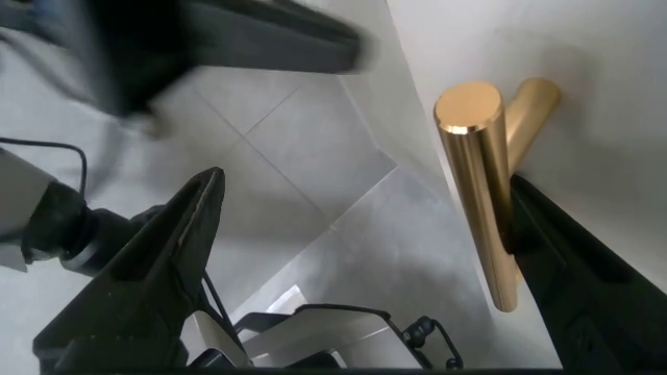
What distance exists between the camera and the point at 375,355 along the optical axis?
0.517 metres

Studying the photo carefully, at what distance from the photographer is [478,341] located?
0.676 m

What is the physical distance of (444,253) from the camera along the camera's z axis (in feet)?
2.617

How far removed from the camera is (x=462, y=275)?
2.475 ft

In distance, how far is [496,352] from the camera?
65.3cm
